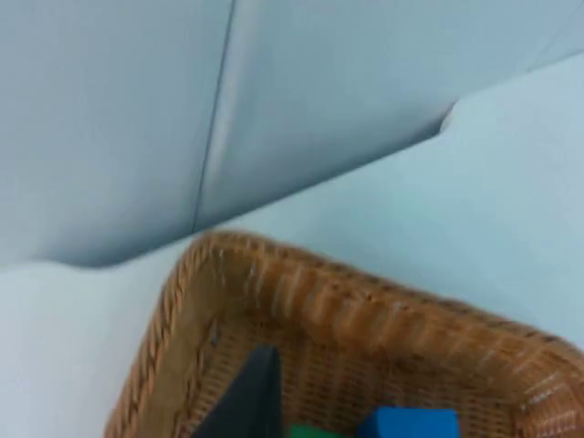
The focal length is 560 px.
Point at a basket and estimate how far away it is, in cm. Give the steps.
Position in the image: (302, 293)
Opposite edges: (145, 334), (547, 334)
Span in the image = 547 − 145 = 402 px
True span ≈ 26.1 cm
Depth = focal length × true span / span in the image = 560 × 26.1 / 402 = 36.4 cm
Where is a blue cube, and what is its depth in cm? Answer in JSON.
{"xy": [408, 425], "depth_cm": 33.2}
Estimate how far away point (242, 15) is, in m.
0.294
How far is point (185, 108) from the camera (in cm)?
33.5
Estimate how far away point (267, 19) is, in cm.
30.9
